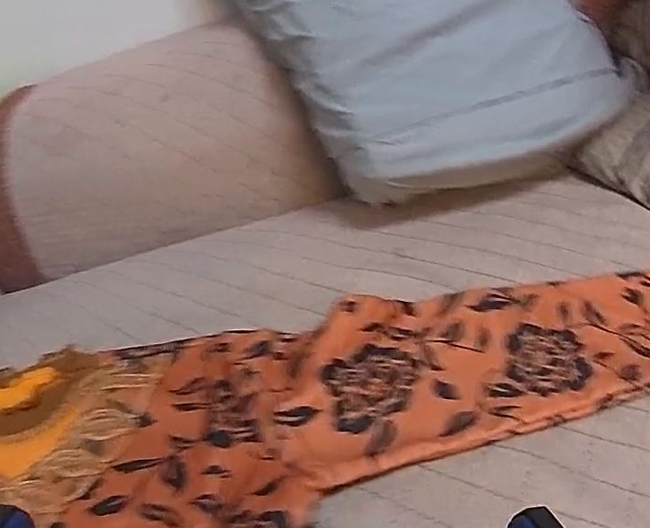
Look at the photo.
checking depth order, point (336, 407) or point (264, 234) nearer the camera? point (336, 407)
distance from camera to point (258, 491)? I need it in centimetres. Leave out the unit. 33.0
Please give distance of point (128, 405) from point (264, 234). I need it in centimetres. Leave out the unit. 28.1
How far do you reckon point (69, 53) is from point (168, 205)? I need it in centimetres. Leave out the unit. 40.5
